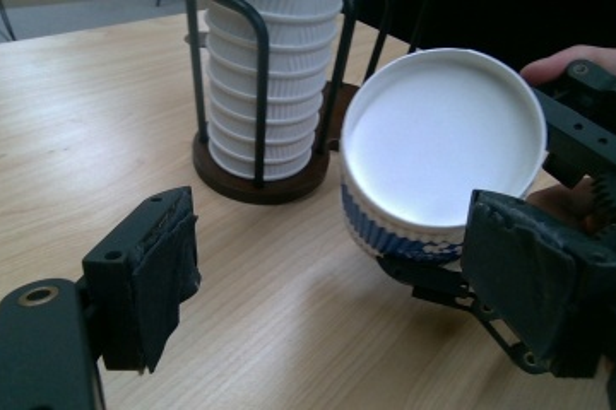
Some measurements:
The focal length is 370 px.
From the image, the width of the blue-and-white paper cup is estimated at 7.2cm.
